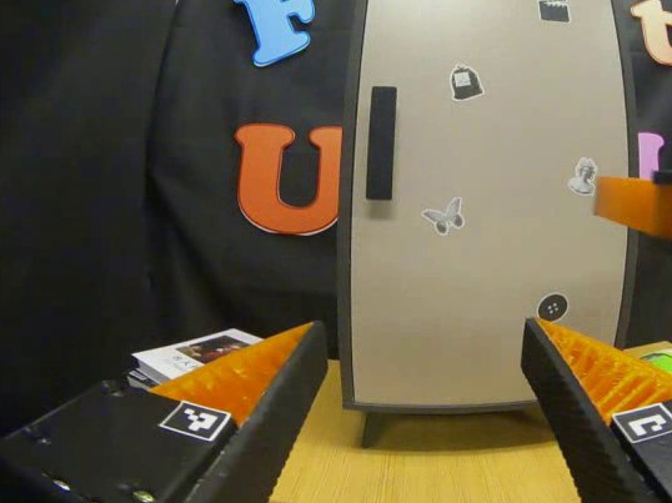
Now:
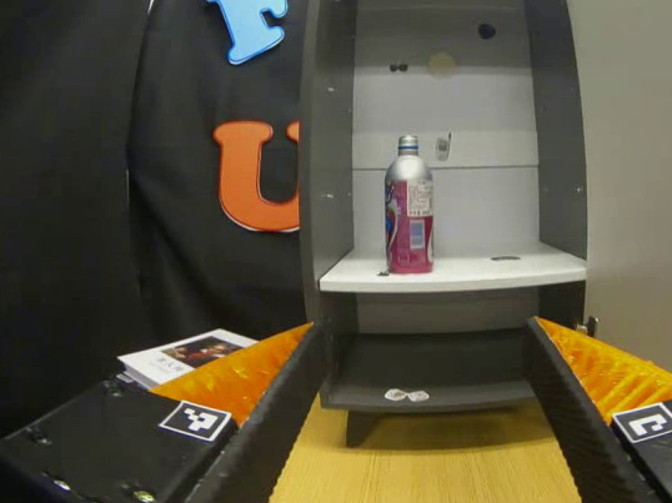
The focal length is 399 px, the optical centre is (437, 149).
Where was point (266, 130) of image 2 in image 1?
[288, 134]
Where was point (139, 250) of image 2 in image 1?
[151, 245]
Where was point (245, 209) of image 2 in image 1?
[263, 211]
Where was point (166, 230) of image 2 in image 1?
[181, 227]
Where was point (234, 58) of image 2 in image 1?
[259, 60]
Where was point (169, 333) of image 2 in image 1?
[177, 331]
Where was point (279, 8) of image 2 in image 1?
[306, 13]
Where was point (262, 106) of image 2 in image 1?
[285, 110]
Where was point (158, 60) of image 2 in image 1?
[182, 58]
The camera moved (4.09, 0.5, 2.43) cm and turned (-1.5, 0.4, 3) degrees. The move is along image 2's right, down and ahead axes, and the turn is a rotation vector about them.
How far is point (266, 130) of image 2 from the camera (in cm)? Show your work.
Same point in image 1: (288, 134)
Lens distortion: too large to triangulate
Depth by eye ~ 89.4 cm
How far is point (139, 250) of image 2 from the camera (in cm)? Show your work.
Same point in image 1: (151, 245)
Lens distortion: too large to triangulate
Depth by eye ~ 77.3 cm
